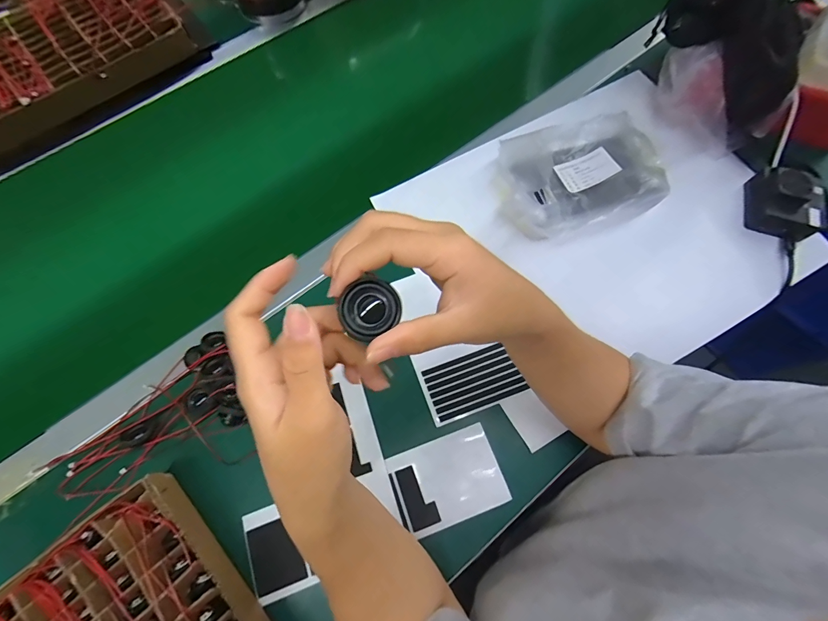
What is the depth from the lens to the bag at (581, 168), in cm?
48.1
